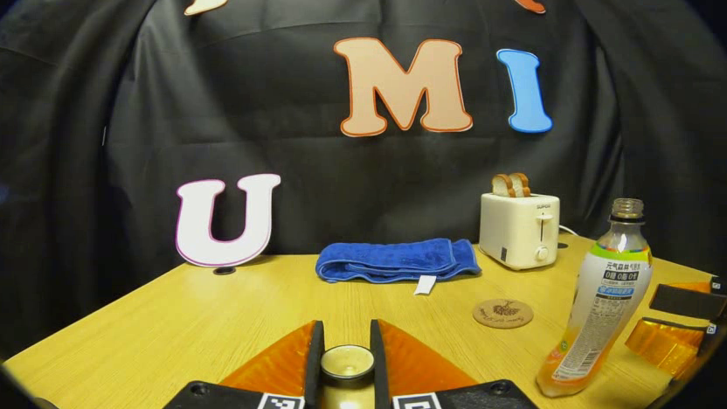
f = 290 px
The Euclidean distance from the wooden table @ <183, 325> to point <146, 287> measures 0.20 m.
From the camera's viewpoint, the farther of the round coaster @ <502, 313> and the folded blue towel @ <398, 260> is the folded blue towel.
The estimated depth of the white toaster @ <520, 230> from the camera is 0.46 m.
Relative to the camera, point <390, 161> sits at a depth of 0.69 m.
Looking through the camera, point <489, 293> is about 0.40 m away.
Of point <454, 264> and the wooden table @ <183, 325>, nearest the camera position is the wooden table @ <183, 325>.
